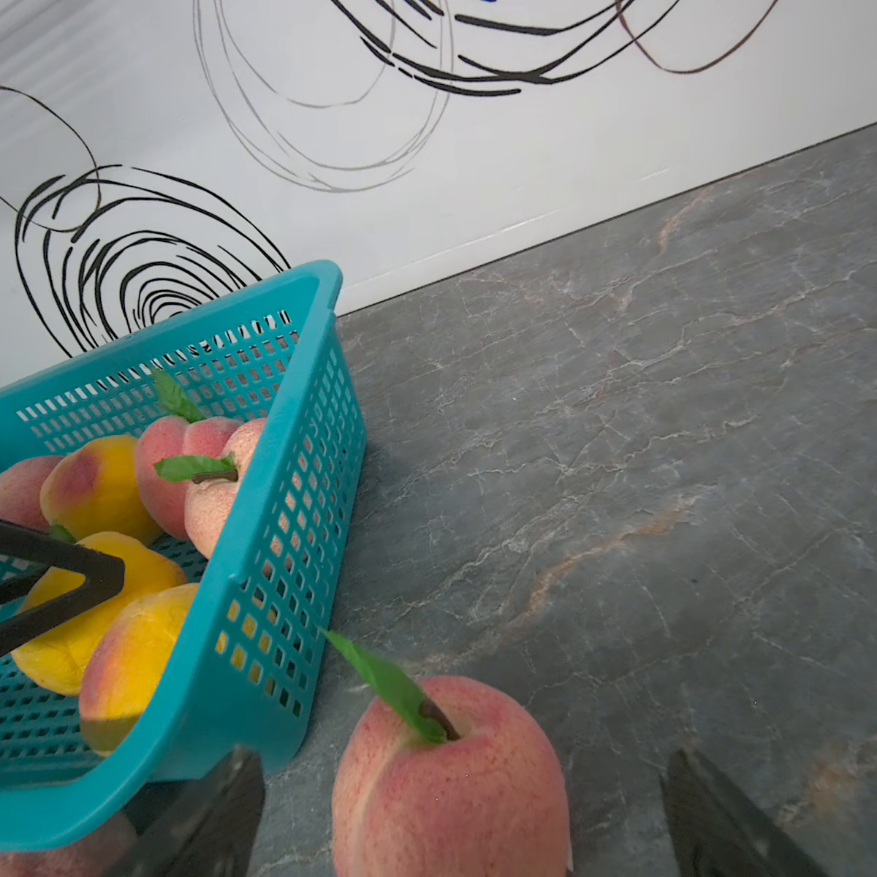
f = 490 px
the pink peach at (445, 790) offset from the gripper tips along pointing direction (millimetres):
15
